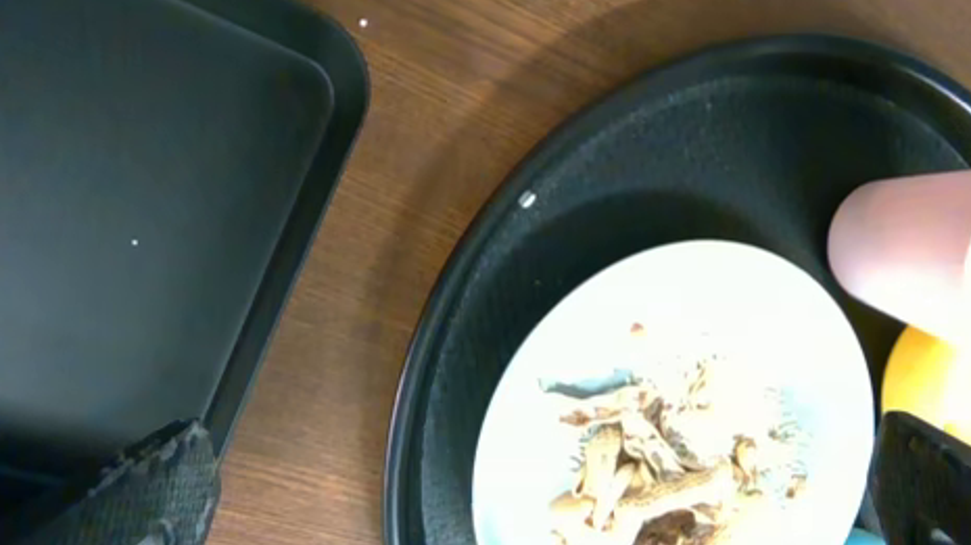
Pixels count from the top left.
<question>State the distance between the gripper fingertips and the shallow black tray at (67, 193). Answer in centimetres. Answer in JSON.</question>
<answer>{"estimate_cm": 20.9}</answer>
